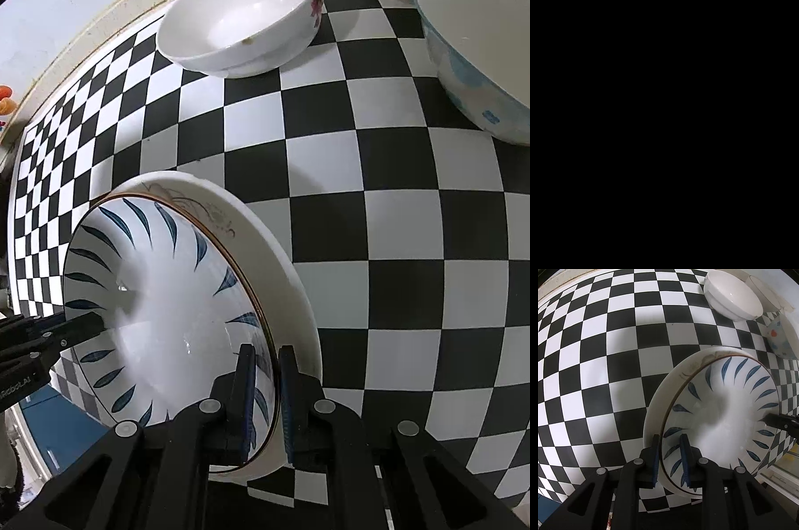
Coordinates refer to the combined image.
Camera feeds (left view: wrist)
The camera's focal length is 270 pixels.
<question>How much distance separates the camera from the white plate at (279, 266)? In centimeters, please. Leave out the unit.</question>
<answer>11.3</answer>
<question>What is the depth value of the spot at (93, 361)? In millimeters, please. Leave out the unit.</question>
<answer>173</answer>
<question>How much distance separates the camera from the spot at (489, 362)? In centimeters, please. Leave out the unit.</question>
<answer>10.8</answer>
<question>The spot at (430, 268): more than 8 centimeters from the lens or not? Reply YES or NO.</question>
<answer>YES</answer>
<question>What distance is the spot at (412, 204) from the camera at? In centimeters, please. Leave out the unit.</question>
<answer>12.6</answer>
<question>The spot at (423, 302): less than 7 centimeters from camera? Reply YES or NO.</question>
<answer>NO</answer>
